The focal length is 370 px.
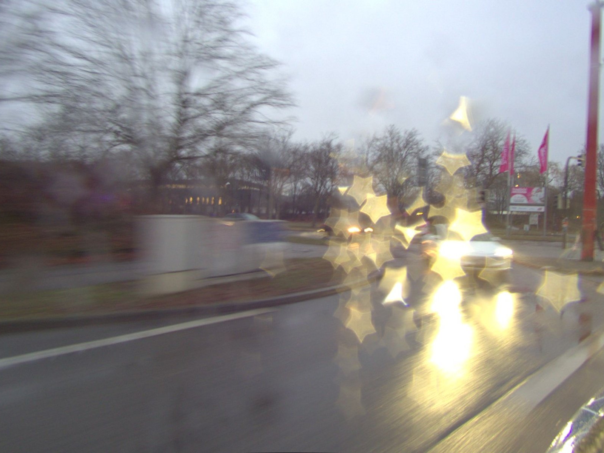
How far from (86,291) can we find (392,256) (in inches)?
467

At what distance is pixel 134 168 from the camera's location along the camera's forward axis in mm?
19445

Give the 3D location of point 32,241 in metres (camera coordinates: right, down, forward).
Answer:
(-7.08, 0.38, 9.65)

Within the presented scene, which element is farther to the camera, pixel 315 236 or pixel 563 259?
pixel 315 236

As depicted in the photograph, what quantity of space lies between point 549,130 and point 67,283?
3915cm

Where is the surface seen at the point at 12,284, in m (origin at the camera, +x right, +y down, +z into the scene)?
(-5.54, 1.08, 7.03)

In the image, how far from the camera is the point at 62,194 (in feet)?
43.9

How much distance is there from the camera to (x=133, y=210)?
14864 millimetres

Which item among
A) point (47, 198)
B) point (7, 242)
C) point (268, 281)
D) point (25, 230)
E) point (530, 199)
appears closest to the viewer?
point (268, 281)

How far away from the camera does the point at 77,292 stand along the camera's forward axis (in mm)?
6575

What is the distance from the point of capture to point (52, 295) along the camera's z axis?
20.8ft

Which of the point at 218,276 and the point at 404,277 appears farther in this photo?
the point at 404,277

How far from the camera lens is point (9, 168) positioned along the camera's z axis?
11.3 meters

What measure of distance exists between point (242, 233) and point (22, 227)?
6.89m

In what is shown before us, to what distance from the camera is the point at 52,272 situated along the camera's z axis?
8.25 m

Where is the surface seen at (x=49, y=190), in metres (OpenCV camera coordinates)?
(-8.31, -1.15, 12.10)

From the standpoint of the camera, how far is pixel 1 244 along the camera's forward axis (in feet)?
30.1

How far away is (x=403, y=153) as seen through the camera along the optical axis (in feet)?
230

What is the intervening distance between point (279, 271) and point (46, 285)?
470 centimetres

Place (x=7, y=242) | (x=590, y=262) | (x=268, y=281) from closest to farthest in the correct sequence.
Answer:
(x=268, y=281), (x=7, y=242), (x=590, y=262)

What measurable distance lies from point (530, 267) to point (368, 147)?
45.6m

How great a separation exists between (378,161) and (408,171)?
1024 cm

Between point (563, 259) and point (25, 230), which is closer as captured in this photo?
point (25, 230)
